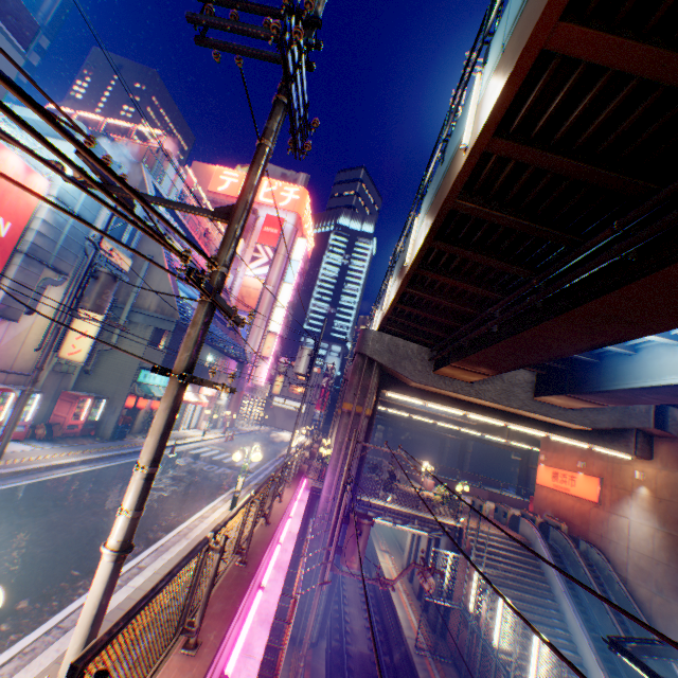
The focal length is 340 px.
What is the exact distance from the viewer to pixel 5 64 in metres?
9.41

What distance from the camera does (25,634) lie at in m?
5.23

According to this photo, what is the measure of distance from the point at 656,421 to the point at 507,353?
13.2 meters

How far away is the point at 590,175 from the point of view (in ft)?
19.2

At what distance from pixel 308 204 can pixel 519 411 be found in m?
41.2

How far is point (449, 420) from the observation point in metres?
32.8

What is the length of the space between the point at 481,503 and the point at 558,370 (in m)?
12.3

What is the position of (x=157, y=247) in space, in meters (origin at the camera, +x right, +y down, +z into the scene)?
(-11.23, -5.66, 20.95)

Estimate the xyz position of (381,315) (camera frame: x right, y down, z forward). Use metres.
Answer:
(2.22, -1.23, 17.55)

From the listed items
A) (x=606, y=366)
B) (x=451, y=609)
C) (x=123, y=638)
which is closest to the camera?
(x=123, y=638)

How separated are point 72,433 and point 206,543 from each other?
16956 mm

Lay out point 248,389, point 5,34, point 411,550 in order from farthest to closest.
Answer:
point 248,389
point 411,550
point 5,34

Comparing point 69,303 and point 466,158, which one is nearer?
point 466,158

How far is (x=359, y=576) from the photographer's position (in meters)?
11.6

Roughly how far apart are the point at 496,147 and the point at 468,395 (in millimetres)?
14186

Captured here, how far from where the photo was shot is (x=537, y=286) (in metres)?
9.14

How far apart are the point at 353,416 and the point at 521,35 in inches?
617

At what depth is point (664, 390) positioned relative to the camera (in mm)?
11453

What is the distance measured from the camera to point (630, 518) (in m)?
19.1

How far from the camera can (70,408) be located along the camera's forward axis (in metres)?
16.4

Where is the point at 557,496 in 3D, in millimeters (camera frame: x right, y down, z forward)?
(16254, 11689, 25188)

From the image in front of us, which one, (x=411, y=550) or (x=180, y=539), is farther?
(x=411, y=550)

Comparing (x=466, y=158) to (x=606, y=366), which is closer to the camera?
(x=466, y=158)
